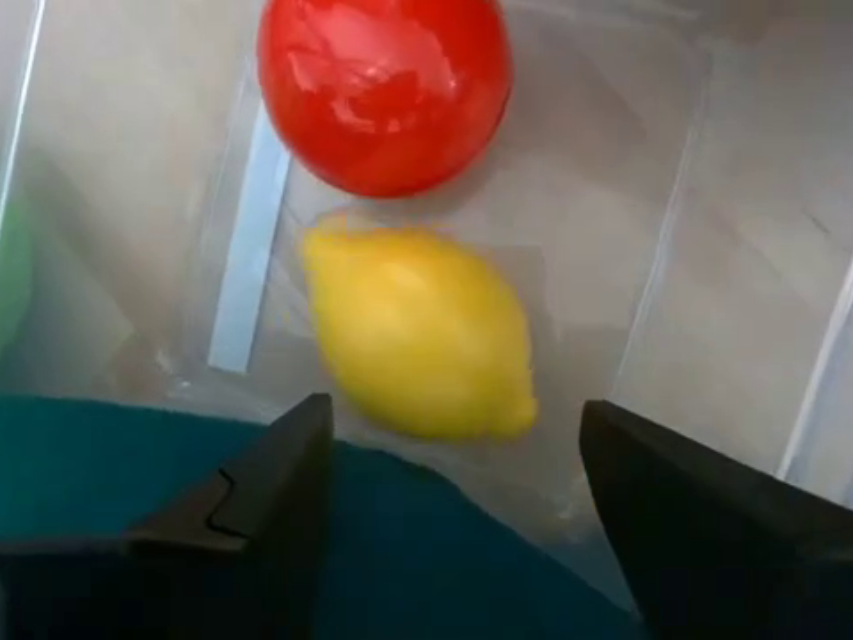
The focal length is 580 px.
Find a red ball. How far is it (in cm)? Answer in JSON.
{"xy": [381, 89], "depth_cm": 11.1}
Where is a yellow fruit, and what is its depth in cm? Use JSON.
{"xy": [418, 349], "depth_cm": 12.2}
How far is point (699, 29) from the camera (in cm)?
14.3
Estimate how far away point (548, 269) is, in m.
0.152
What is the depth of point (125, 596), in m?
0.036
